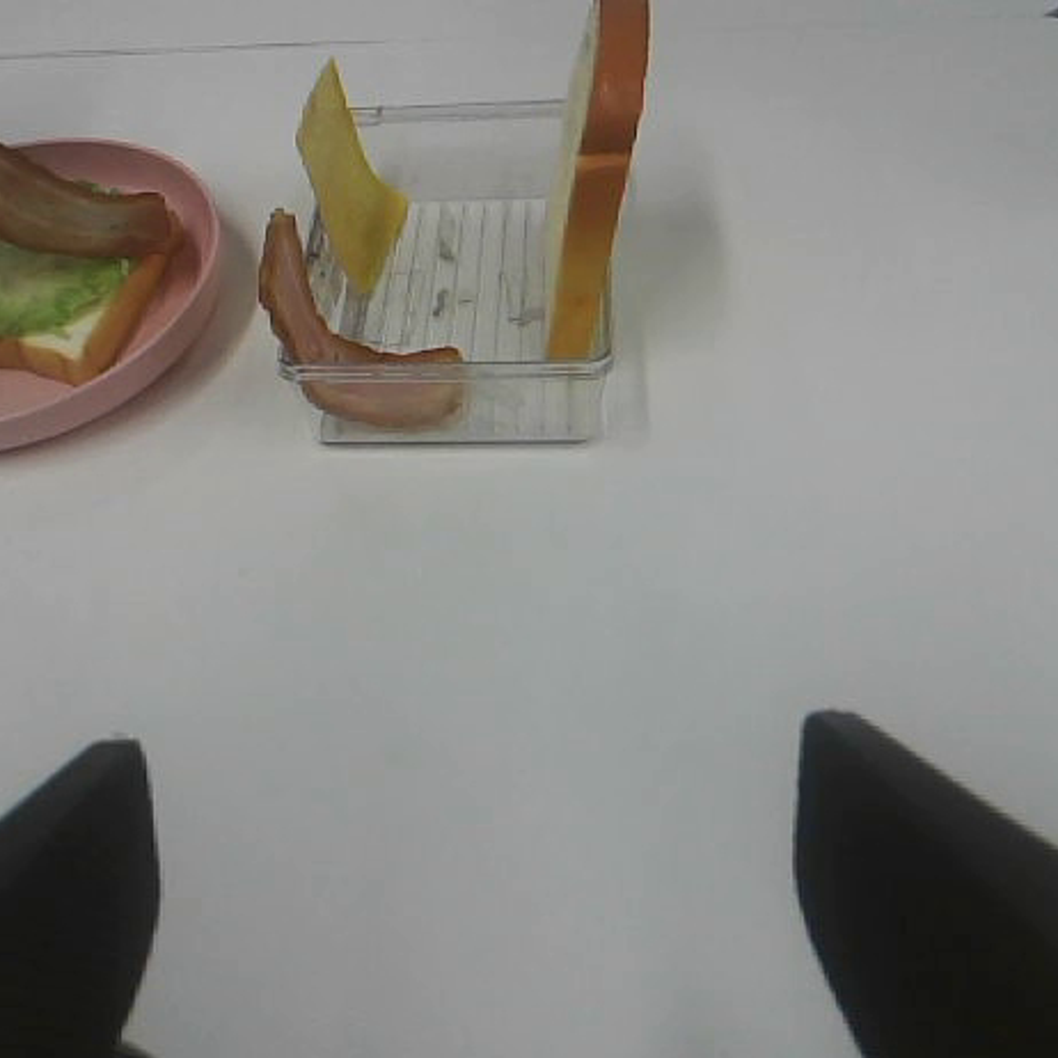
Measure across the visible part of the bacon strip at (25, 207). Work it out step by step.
Real span: about 3.4 cm
Opposite edges: (14, 241), (40, 165)
Span in pixels = sqrt((40 - 14)^2 + (241 - 165)^2) = 80 px
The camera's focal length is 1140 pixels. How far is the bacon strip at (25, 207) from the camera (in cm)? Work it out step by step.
Depth = focal length * real span / span in pixels = 1140 * 3.4 / 80 = 48.5 cm
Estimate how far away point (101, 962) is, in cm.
10.1
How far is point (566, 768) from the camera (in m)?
0.38
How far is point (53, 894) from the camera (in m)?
0.09
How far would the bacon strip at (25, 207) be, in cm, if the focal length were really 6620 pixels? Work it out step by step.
Depth = focal length * real span / span in pixels = 6620 * 3.4 / 80 = 281.4 cm
